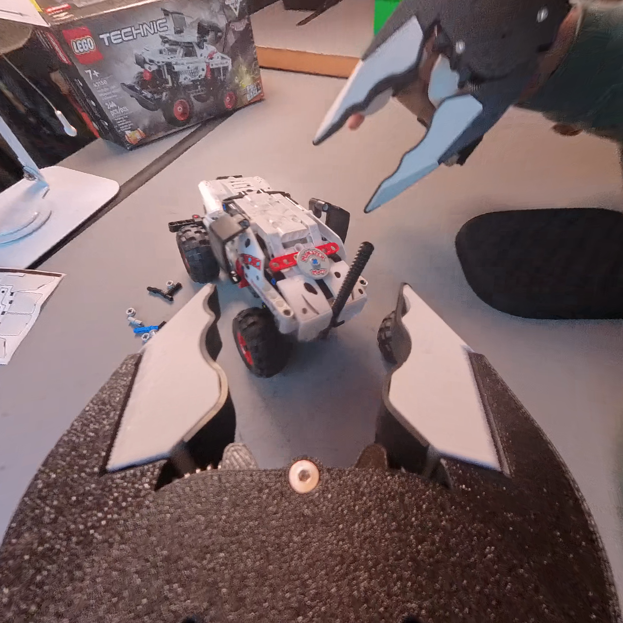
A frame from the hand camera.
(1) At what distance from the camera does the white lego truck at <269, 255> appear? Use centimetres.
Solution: About 17 centimetres
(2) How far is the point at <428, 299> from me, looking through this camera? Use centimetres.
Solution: About 25 centimetres
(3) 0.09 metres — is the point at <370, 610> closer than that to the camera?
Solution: Yep
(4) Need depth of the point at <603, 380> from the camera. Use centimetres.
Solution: About 20 centimetres
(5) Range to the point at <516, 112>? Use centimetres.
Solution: About 42 centimetres
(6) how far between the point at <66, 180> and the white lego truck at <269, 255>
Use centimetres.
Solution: About 42 centimetres
